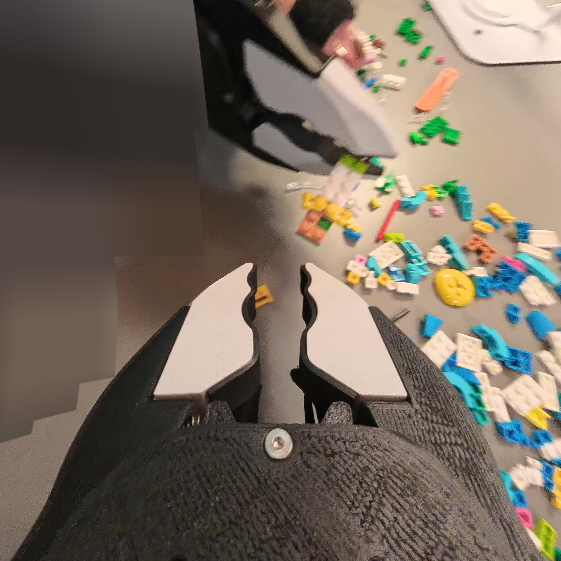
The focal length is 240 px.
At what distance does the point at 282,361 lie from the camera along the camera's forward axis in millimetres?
167

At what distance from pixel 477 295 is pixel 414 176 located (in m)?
0.125

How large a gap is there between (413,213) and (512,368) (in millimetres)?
141

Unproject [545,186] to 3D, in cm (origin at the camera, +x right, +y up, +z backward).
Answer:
(27.0, 9.6, -24.0)

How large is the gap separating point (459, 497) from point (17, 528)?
218 millimetres

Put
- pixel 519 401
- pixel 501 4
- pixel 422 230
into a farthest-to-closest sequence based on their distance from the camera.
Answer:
pixel 501 4
pixel 422 230
pixel 519 401

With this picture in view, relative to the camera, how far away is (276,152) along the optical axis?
168 millimetres

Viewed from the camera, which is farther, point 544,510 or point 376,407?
point 544,510

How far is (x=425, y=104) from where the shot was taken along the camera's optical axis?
0.848 feet

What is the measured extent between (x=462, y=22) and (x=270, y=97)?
1.321 feet

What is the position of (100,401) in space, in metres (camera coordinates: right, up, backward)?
(-0.046, -0.031, -0.061)

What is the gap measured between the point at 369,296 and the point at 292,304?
0.062 meters

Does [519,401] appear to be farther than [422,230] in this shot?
No

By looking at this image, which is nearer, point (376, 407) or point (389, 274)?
point (376, 407)

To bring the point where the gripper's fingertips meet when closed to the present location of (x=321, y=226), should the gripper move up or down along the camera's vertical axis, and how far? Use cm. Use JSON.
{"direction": "up", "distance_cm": 2.0}

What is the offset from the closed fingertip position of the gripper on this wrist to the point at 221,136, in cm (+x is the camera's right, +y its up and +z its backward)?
(-5.8, 13.0, -8.6)

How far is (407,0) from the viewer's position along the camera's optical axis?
0.335 m

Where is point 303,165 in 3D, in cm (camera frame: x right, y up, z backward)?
(1.6, 8.0, -16.4)

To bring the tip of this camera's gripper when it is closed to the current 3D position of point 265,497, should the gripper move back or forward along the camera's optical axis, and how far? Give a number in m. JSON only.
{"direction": "back", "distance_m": 0.101}

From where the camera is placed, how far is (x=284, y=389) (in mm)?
161

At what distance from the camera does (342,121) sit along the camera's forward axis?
0.118 metres

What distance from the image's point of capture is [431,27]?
0.318m

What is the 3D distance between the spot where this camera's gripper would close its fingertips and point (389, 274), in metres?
0.104

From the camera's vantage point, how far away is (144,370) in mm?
68

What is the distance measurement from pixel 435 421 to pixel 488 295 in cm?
19.0

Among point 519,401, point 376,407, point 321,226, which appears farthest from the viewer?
point 519,401

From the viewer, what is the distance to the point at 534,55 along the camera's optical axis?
1.009 feet
